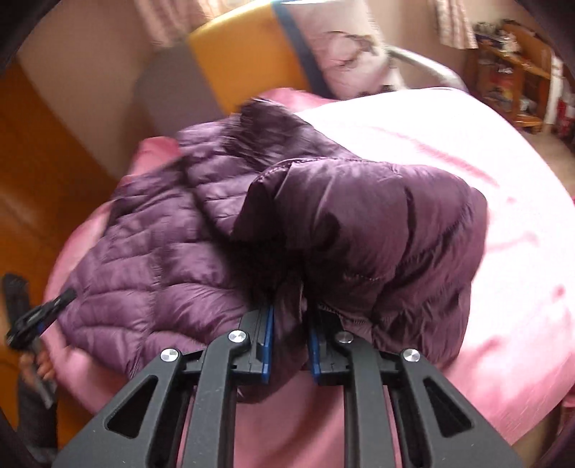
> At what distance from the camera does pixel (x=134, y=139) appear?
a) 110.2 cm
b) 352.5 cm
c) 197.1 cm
a)
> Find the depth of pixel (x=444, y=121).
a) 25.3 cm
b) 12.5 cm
a)
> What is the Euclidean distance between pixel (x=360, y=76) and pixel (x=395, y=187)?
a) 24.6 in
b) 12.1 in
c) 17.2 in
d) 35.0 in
d)
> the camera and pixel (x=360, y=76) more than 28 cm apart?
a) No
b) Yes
b)
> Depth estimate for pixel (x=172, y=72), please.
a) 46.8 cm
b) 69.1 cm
b)
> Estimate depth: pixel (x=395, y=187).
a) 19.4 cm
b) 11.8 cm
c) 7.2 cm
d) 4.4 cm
c)
